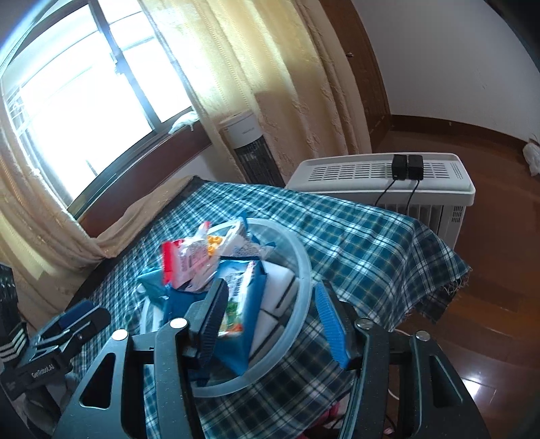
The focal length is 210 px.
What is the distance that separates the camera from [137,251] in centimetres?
45.5

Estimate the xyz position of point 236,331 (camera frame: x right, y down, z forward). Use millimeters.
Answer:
(-26, 77, 145)

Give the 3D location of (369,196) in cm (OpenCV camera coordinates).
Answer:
(24.2, -8.1, 46.4)

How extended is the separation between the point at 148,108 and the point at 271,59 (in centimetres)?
51.5

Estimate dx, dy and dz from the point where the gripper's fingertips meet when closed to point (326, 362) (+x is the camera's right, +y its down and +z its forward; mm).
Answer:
(45, 74, 14)

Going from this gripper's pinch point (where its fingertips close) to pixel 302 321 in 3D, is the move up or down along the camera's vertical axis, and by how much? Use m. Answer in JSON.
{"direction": "down", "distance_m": 0.036}

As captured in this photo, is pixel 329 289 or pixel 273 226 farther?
pixel 273 226

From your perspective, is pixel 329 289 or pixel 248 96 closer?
pixel 329 289

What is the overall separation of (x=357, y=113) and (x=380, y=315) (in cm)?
120.8

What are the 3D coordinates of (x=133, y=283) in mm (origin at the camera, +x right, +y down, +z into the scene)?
(-286, 112, 357)

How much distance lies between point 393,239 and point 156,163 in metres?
0.680

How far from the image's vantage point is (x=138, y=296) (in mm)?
304

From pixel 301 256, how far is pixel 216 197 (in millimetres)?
311

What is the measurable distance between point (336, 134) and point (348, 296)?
1005mm

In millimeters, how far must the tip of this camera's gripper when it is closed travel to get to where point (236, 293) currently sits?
54

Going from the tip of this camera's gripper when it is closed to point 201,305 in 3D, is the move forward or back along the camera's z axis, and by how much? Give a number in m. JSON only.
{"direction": "back", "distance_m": 0.038}

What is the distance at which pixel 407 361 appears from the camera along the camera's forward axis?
2.26 inches

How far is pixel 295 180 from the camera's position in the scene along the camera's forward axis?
628 mm

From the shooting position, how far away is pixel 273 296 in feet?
0.604

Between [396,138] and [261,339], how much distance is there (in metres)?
2.276

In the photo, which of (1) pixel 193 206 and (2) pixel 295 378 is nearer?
(2) pixel 295 378

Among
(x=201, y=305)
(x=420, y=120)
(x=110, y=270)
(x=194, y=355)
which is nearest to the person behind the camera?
(x=194, y=355)

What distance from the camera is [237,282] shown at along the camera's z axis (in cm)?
18.0

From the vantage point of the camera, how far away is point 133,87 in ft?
1.694

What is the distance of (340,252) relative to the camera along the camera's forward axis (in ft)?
0.715

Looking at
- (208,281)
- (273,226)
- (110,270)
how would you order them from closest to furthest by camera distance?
(208,281)
(273,226)
(110,270)

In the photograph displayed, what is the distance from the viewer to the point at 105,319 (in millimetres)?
126
